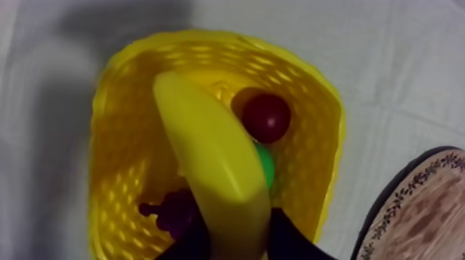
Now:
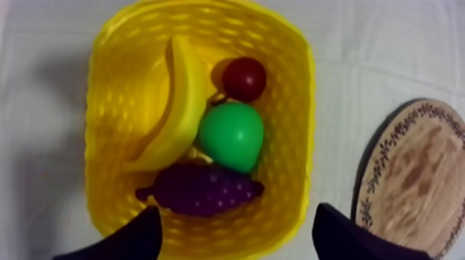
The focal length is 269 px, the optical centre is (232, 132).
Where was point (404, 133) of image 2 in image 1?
[422, 183]
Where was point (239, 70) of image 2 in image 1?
[261, 109]
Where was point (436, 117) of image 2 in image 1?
[458, 168]
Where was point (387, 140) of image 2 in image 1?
[403, 189]
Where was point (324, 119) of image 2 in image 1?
[344, 161]
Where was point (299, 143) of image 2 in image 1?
[312, 205]
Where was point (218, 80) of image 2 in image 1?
[239, 111]
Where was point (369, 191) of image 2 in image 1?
[374, 238]
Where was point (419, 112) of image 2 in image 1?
[442, 162]
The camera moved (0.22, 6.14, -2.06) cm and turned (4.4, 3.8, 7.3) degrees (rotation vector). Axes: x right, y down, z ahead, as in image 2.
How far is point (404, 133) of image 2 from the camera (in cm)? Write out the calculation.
Match in image 1: (422, 183)
Lens distortion: too large to triangulate
Depth: about 34.0 cm
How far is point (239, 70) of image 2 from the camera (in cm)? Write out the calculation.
Match in image 1: (261, 109)
Lens distortion: small
Without the rotation = (261, 109) rotated by (-4.4, -3.8, -7.3) degrees = (241, 127)
Disparity in y = 127 - 70 = 57 px
Pixels from centre = 127 - 132 = -5 px
Depth = (focal length * move down - pixels from centre * move ahead) / disparity = (269 * 6.14 - (-5) * (-2.06)) / 57 = (1651.66 - 10.3) / 57 = 1641.36 / 57 = 28.8 cm
